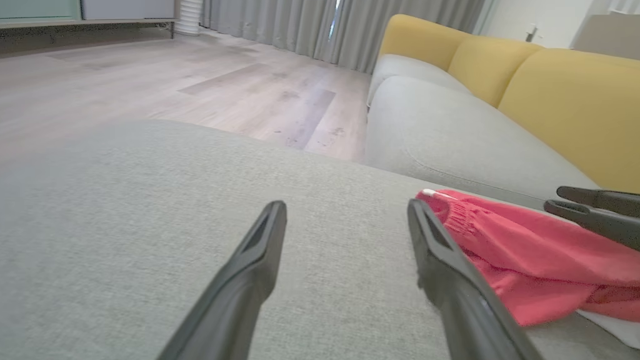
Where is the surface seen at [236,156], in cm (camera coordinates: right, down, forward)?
(-9.8, -2.8, 37.3)

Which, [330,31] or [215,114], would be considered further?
[330,31]

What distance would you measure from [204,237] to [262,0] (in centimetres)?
376.7

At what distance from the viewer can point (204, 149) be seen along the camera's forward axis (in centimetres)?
37.7

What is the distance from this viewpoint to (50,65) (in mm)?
1539

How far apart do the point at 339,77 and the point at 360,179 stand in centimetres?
270.4

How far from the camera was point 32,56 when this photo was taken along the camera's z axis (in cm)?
158.3

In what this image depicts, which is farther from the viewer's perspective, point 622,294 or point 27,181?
point 27,181

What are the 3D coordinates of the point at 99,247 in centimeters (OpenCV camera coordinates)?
(-15.0, 4.6, 21.6)

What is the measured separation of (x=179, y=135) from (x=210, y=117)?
1.081 m

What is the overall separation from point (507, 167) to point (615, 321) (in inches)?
18.06

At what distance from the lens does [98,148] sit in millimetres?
340

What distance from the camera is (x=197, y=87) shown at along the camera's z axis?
67.72 inches

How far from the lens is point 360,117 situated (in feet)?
6.383

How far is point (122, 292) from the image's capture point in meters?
0.189

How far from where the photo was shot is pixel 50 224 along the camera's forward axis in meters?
0.228

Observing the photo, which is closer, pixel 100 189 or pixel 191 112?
pixel 100 189
